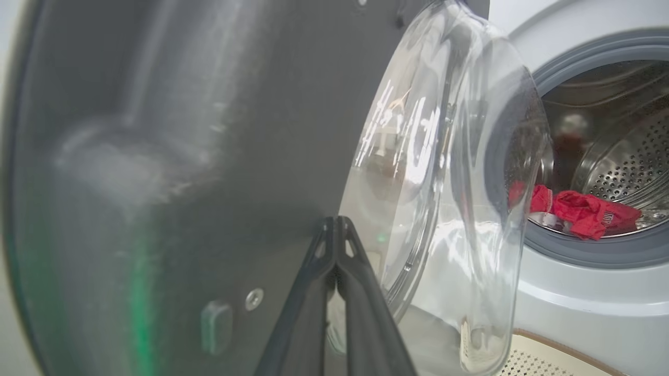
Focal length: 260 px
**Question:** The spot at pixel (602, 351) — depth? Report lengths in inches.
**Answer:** 16.9 in

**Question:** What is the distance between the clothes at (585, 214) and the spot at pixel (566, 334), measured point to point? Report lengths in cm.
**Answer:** 22.6 cm

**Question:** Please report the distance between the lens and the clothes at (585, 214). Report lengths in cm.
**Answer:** 45.3 cm

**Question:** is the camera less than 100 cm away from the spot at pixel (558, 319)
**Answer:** Yes

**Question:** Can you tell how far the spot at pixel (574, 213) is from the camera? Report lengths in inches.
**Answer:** 17.9 in

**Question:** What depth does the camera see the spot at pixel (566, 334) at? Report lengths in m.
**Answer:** 0.460 m

